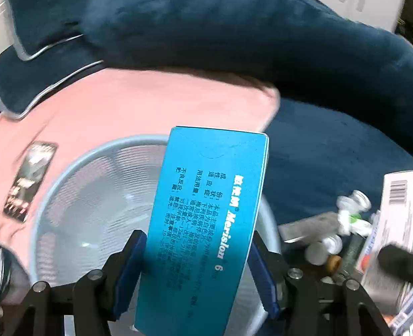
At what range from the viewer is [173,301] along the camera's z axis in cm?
9.4

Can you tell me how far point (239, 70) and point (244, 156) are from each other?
1.416 ft

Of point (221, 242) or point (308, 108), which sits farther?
point (308, 108)

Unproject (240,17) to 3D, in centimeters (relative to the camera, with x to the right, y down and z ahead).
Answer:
(7.6, -32.7, 35.3)

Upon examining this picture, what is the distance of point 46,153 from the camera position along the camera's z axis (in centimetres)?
28.9

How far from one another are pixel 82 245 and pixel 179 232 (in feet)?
0.604

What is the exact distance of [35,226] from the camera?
15.6 cm

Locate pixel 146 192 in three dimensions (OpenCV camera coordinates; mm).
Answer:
(-81, 32, 265)

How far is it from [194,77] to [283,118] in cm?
24.0

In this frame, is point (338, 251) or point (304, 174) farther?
point (304, 174)

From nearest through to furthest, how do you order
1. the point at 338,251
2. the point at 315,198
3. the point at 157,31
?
1. the point at 338,251
2. the point at 315,198
3. the point at 157,31

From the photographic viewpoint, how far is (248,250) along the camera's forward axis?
0.300ft

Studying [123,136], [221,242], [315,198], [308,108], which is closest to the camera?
[221,242]

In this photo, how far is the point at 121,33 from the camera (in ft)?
1.328

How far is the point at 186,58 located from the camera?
452mm

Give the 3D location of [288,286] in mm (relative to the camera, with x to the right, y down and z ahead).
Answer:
(35, 48, 69)

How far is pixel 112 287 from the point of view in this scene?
0.065 meters

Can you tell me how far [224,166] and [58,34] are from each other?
2.128ft

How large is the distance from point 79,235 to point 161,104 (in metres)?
0.291

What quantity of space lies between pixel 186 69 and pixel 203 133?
1.513 feet

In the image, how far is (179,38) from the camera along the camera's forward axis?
1.322 ft

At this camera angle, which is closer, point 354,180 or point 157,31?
point 354,180

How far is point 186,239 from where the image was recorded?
102 mm
